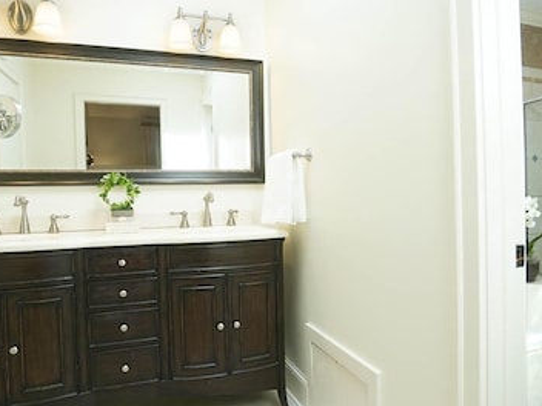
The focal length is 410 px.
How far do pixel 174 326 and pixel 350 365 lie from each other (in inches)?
31.3

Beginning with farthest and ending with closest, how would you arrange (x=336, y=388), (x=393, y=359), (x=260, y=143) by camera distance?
(x=260, y=143)
(x=336, y=388)
(x=393, y=359)

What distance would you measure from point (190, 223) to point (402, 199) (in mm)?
1423

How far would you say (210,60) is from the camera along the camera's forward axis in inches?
92.7

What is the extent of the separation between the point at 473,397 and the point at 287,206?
44.8 inches

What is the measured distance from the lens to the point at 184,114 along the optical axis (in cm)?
234

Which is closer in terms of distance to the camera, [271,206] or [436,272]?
[436,272]

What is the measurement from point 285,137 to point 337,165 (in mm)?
650

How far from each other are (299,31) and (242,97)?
0.58 metres

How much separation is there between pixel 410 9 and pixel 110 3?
5.70 feet

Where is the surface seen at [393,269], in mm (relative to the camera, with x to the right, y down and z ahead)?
(397, 216, 1278)

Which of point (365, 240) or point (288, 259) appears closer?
point (365, 240)

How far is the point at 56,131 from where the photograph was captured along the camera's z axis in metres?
2.18

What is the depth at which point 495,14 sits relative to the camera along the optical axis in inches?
36.6

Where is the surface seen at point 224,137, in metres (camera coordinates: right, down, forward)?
(-0.27, -0.38, 2.39)

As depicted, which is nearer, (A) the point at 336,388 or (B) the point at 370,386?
(B) the point at 370,386

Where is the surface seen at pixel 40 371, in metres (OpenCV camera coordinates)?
(-0.92, 0.68, 1.71)

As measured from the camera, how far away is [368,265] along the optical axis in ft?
4.70

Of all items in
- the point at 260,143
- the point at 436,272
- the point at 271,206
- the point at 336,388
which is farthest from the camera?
the point at 260,143

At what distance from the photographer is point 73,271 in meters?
1.75

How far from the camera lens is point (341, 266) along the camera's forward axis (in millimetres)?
1654

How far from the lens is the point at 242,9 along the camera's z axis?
2.42 metres

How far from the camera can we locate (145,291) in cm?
182
